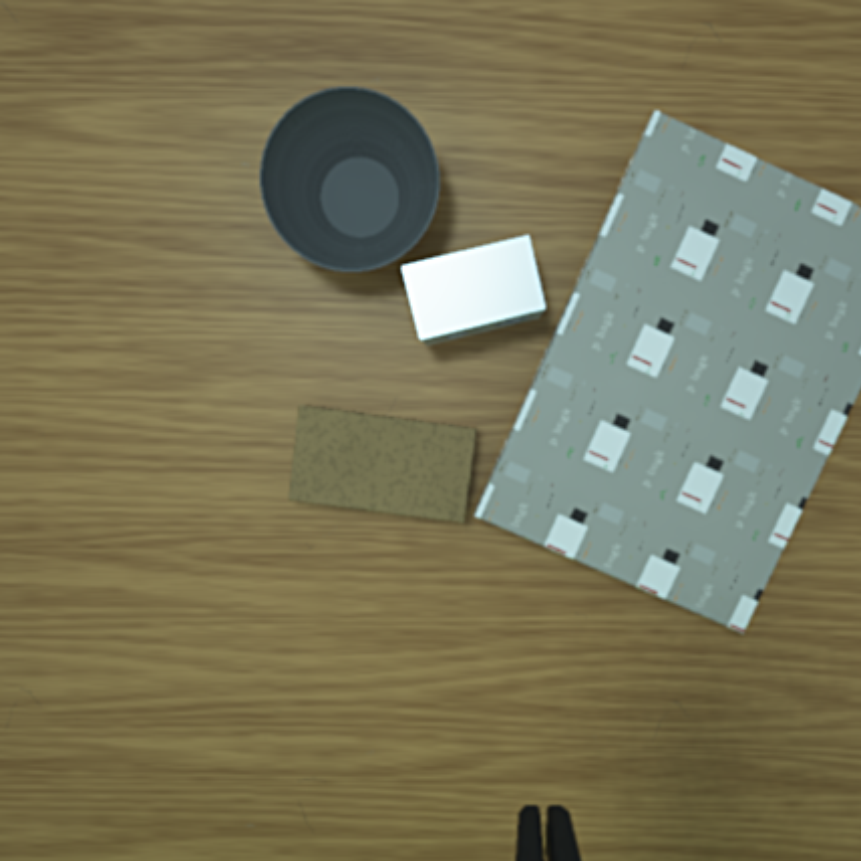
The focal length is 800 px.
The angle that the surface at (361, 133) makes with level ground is 50°.
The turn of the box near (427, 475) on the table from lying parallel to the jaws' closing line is 7°.
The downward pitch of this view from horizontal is 86°.
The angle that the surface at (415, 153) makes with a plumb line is 33°.
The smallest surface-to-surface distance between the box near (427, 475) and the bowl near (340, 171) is 77 mm.
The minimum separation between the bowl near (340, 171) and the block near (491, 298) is 6 mm.
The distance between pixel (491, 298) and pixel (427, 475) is 106 mm.
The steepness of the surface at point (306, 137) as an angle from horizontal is 55°.
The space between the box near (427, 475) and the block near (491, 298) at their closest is 43 mm.
